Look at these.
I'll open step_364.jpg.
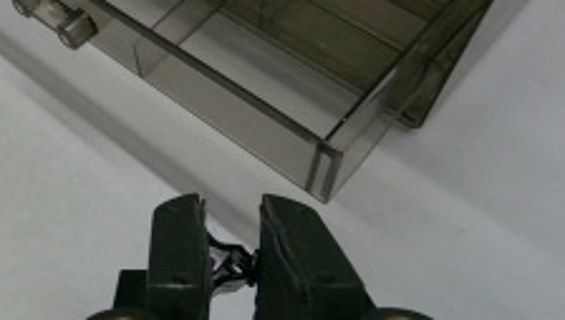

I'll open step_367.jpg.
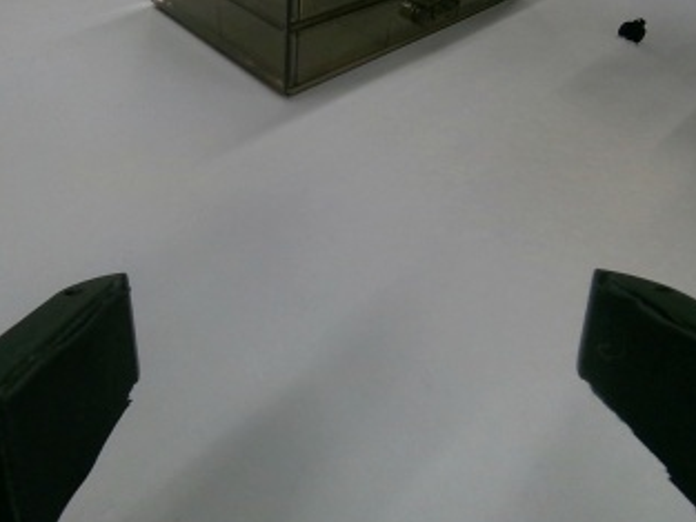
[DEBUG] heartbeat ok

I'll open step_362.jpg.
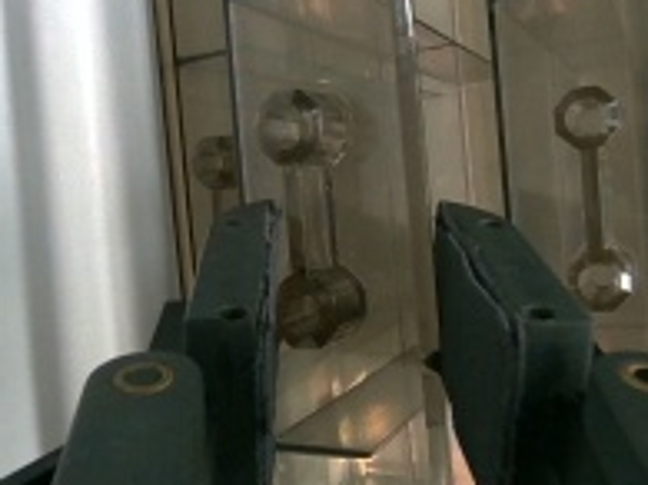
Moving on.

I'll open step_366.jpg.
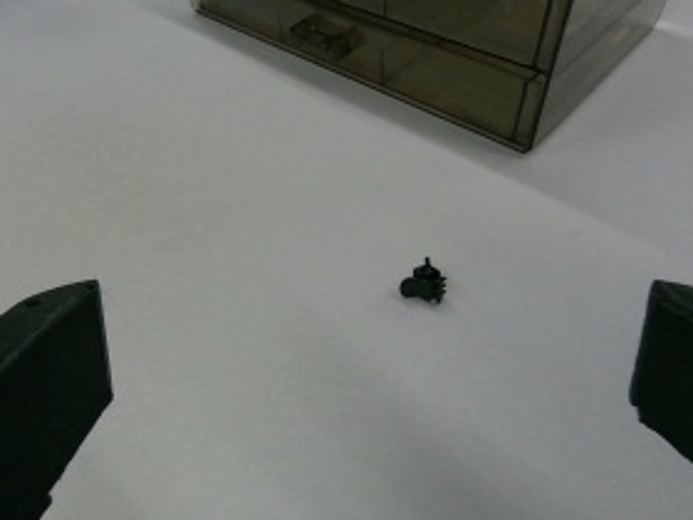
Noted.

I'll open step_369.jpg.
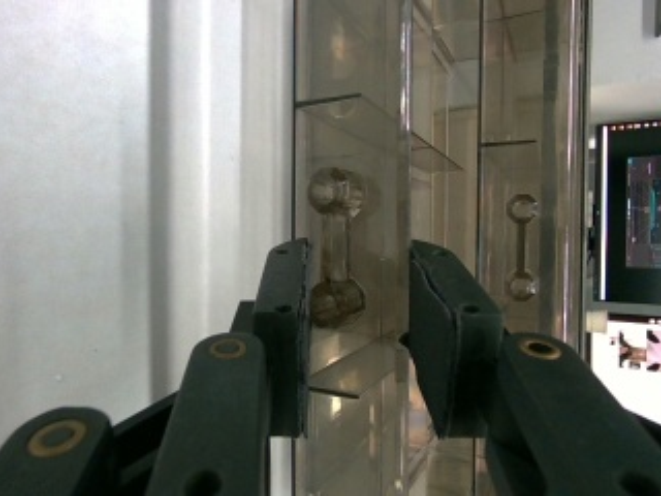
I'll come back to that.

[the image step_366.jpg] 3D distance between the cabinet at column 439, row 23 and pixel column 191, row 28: 17.5 cm
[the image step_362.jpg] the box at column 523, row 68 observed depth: 12.2 cm
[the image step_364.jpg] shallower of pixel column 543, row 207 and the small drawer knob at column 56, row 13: the small drawer knob at column 56, row 13
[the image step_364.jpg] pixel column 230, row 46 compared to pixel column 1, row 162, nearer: pixel column 1, row 162
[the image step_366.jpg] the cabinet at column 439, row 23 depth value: 22.5 cm
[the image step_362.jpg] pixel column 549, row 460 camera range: 7.8 cm
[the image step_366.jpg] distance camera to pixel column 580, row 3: 19.1 cm
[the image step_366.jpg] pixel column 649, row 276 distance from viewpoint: 19.2 cm
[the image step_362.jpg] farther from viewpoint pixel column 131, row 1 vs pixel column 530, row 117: pixel column 131, row 1
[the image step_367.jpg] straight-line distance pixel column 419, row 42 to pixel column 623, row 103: 12.5 cm
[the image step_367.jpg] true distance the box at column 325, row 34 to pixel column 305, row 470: 20.7 cm
